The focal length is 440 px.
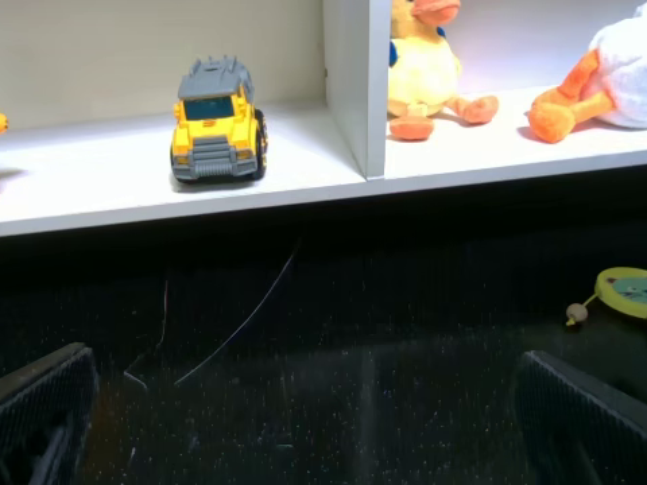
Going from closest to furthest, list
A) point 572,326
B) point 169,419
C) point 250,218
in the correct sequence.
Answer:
point 169,419 < point 572,326 < point 250,218

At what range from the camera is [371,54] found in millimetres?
267

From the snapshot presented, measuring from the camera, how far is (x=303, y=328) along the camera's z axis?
319 mm

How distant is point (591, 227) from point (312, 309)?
28.3 centimetres

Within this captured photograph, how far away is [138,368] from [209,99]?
186mm

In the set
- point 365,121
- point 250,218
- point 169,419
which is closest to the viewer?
point 169,419

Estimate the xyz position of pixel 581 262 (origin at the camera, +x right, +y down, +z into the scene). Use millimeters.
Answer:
(216, 17, 389)

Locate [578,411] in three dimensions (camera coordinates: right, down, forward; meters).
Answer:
(0.046, 0.031, 0.083)

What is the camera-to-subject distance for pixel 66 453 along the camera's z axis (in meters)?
0.08

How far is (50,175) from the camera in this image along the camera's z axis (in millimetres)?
330

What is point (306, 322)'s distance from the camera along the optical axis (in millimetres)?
323

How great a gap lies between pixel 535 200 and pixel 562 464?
1.423 feet

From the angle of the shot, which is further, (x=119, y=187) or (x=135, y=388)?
(x=119, y=187)

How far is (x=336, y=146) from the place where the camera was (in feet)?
1.17

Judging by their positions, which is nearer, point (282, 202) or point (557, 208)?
point (282, 202)

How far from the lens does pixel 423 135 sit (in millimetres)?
353

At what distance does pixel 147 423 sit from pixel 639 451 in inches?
9.71

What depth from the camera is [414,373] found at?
0.29 m

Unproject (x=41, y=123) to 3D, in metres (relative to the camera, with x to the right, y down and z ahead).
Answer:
(-0.303, -0.128, 0.437)

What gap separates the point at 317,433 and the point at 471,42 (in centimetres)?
37.2

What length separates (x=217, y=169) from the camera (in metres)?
0.28

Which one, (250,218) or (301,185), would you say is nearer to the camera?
(301,185)
